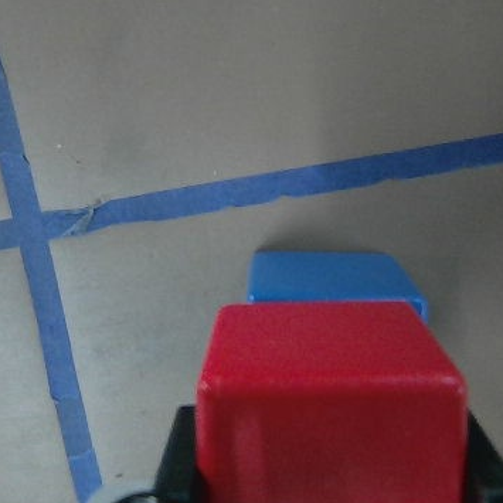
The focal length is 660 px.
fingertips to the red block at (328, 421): 4.6 centimeters
